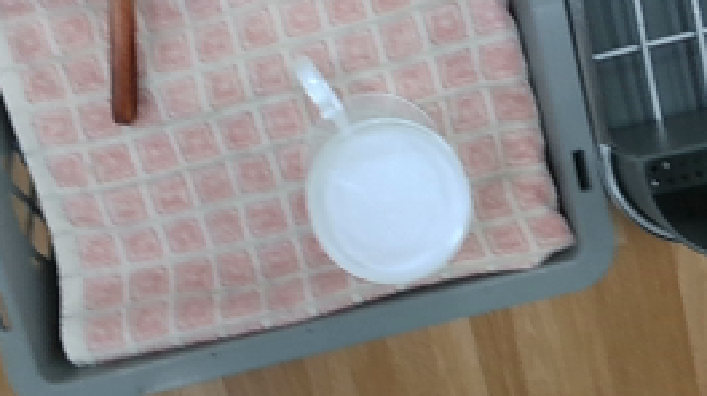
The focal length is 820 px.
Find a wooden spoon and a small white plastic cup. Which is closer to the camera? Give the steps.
Wooden spoon: pixel (124, 22), depth ≈ 37.9 cm
Small white plastic cup: pixel (386, 185), depth ≈ 32.9 cm
Comparison: 32.9 < 37.9
Closer: small white plastic cup
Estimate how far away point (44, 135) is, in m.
0.402
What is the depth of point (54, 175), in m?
0.404
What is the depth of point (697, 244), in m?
0.357
